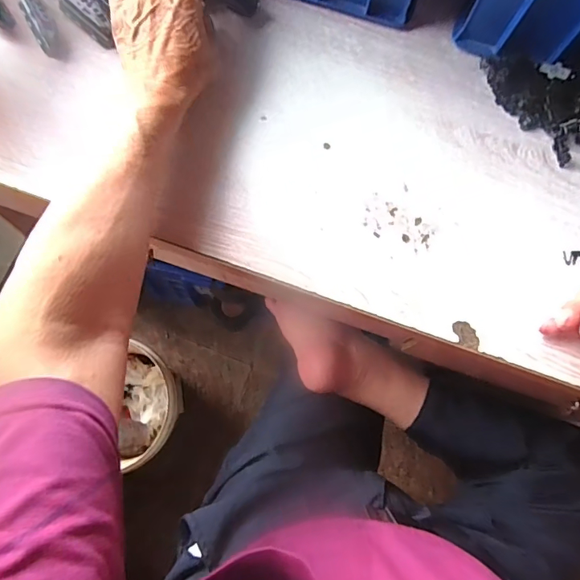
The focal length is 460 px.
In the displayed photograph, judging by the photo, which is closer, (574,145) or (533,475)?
(574,145)

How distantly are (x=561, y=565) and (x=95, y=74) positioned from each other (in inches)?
27.55

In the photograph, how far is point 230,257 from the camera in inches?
15.63

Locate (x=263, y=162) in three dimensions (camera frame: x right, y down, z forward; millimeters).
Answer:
(-26, -117, 426)

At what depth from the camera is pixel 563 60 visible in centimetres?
44.0

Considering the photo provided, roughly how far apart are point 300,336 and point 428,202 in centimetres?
24.1

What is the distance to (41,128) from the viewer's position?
0.42 m

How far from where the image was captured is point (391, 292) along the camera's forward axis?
40.2 cm

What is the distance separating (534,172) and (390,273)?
0.17 metres

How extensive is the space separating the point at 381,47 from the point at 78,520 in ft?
1.55

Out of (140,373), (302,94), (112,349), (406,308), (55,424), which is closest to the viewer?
(55,424)

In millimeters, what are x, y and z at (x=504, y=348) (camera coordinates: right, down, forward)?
(179, 50, 395)

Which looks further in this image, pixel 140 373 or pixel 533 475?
pixel 140 373

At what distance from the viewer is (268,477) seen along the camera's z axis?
0.50 m

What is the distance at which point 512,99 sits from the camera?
0.45 meters

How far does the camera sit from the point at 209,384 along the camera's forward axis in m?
1.12

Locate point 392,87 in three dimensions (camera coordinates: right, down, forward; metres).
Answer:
(0.097, -0.193, 0.454)

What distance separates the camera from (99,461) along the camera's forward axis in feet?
0.75

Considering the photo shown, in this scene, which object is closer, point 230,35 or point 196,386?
point 230,35

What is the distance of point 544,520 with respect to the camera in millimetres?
522

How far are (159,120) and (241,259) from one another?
12.9 cm

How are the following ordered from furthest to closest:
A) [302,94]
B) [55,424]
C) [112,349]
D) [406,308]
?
[302,94], [406,308], [112,349], [55,424]

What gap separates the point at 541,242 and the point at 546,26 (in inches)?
7.34
